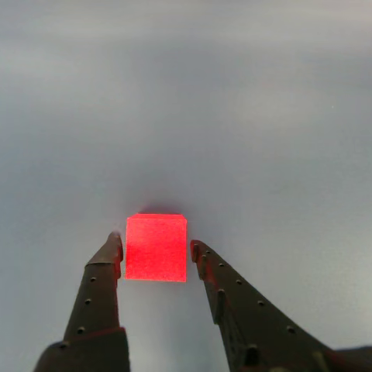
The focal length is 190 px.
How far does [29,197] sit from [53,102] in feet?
0.258

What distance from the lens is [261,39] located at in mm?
166

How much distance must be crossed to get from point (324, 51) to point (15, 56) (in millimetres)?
254

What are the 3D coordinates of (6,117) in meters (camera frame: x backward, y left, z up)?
(-0.132, 0.144, 0.055)

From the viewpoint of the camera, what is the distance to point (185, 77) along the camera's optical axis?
0.157m

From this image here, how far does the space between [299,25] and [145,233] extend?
0.680 feet

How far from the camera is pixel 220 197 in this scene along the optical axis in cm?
15.7

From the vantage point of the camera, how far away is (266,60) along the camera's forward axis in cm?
16.6

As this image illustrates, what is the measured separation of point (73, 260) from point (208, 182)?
0.123 m

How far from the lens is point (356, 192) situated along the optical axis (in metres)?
0.174

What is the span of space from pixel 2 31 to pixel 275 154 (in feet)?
0.804

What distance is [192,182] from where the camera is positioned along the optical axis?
154mm

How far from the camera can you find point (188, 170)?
0.154 m

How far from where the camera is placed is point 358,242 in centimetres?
17.4

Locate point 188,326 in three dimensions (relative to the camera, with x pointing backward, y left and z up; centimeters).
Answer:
(-14.7, -0.1, -10.7)

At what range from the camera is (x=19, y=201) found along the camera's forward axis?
13.3cm

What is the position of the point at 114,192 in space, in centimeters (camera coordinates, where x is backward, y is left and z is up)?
(-14.4, 5.7, -0.5)

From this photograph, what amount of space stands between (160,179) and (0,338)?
0.178m
